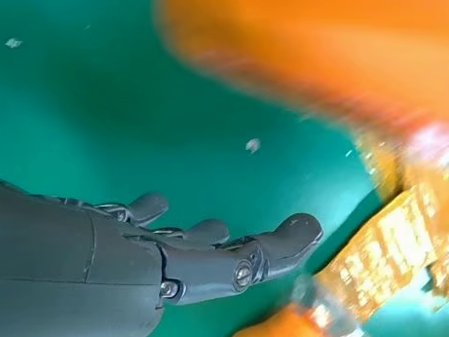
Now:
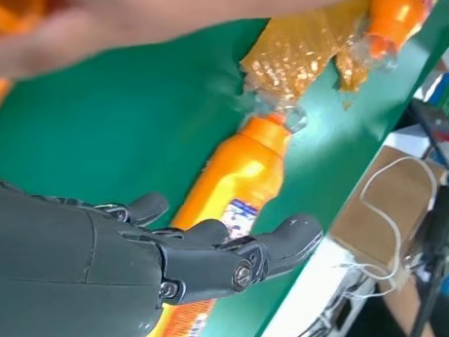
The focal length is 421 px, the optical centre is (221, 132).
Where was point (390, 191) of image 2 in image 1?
out of view
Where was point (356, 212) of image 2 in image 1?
out of view
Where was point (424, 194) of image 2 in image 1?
out of view
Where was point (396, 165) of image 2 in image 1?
out of view
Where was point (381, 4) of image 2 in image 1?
out of view
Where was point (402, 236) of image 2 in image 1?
out of view
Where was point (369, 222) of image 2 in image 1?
out of view
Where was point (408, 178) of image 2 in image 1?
out of view
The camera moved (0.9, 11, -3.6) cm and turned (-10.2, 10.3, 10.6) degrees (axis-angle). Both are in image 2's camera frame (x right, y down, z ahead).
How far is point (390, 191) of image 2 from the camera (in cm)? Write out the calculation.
In image 1: out of view, so can't triangulate
Depth by eye ≈ 71.7 cm
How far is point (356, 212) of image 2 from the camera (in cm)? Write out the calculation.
In image 1: out of view, so can't triangulate
Depth by eye ≈ 72.0 cm
